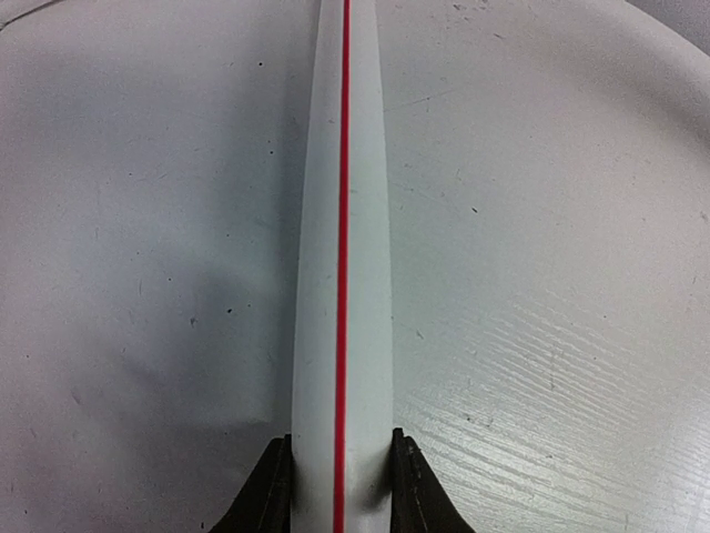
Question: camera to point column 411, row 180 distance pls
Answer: 13.6 cm

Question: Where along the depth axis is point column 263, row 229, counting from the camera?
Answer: 12.9 cm

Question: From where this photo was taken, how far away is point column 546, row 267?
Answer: 12.3 cm

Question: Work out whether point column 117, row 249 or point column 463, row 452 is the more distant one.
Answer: point column 117, row 249

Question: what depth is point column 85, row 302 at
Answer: 11.8 cm

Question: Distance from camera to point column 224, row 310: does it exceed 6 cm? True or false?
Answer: true

